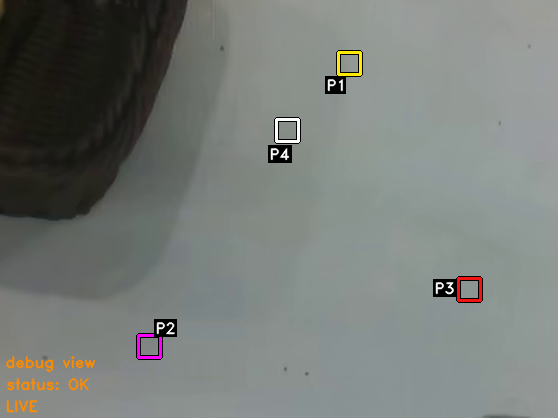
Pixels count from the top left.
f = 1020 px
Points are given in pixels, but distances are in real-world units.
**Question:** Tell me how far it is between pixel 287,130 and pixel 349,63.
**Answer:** Roughly 57 mm.

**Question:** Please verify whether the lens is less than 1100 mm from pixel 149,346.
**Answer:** Yes.

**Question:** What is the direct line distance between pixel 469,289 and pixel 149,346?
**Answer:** Roughly 152 mm.

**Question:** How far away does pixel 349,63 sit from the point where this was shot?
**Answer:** Roughly 553 mm.

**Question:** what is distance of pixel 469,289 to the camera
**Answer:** Roughly 482 mm.

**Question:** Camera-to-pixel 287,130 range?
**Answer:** Roughly 527 mm.

